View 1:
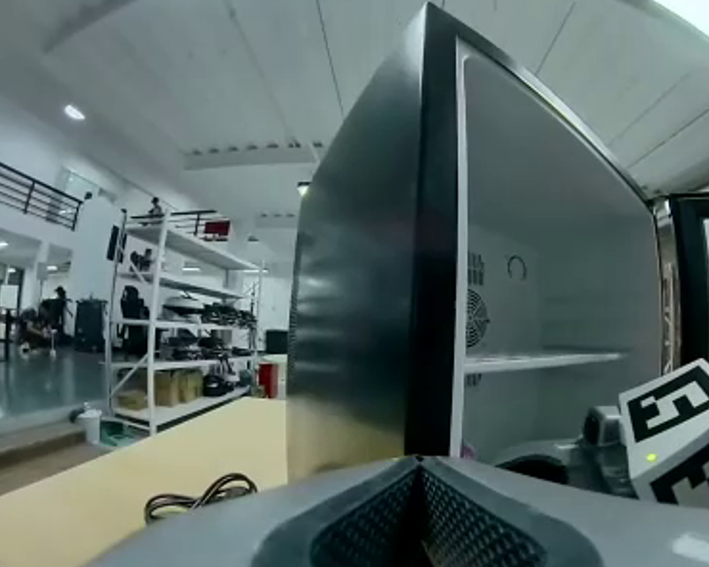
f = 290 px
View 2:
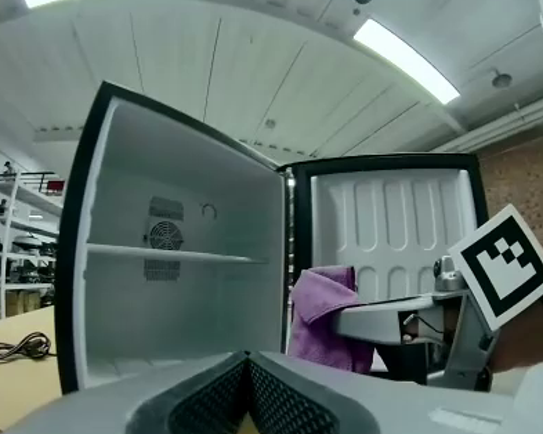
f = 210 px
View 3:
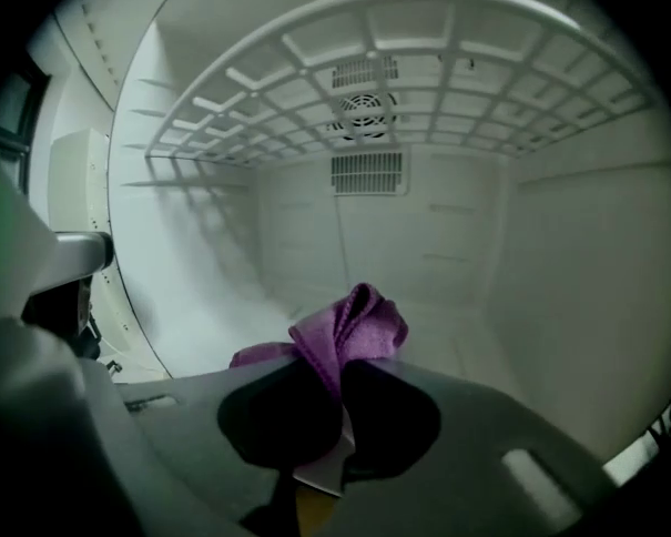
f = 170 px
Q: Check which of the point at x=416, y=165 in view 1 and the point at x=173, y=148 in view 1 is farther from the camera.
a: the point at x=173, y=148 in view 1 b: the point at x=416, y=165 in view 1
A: a
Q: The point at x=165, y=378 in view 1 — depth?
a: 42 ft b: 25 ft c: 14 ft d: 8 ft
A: d
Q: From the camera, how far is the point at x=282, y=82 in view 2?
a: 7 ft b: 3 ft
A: a
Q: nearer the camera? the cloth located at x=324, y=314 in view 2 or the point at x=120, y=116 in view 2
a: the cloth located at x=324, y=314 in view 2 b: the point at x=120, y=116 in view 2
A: a
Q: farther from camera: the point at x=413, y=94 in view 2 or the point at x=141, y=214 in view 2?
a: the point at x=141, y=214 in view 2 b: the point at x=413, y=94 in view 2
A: b
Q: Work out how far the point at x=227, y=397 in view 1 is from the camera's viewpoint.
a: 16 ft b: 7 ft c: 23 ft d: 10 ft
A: d
